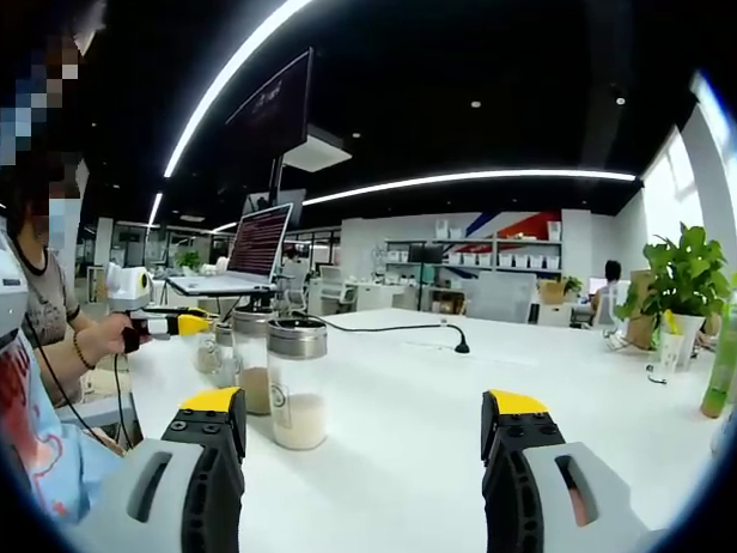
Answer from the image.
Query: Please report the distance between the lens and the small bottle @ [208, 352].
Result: 31.3 centimeters
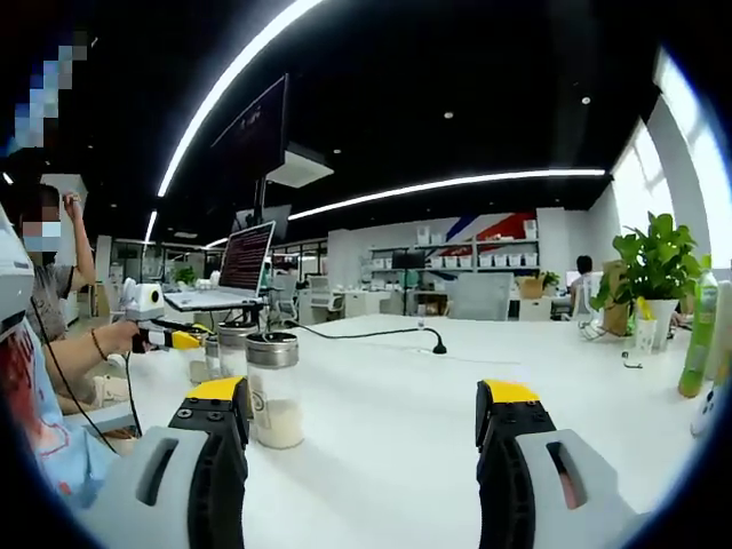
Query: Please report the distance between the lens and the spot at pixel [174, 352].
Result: 42.4 centimeters
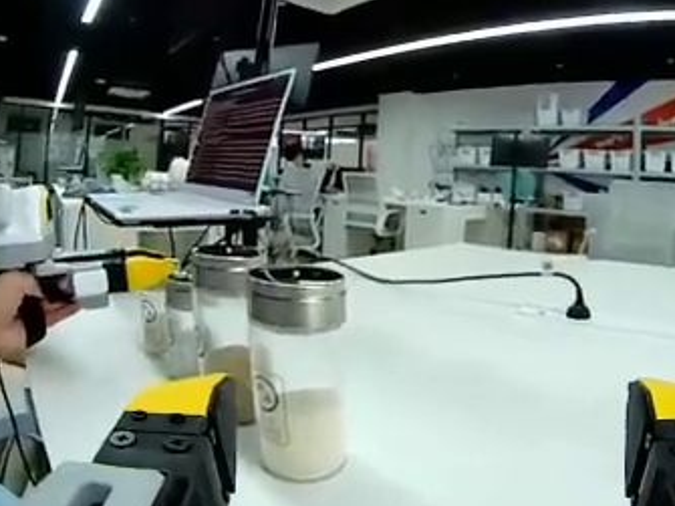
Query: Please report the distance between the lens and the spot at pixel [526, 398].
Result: 32.2 centimeters
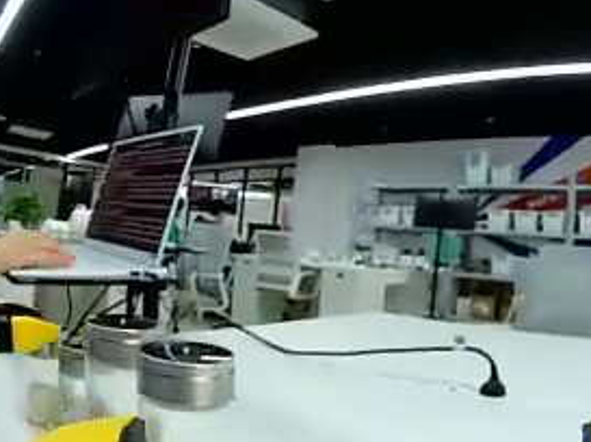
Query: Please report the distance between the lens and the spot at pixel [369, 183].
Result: 594.7 centimeters
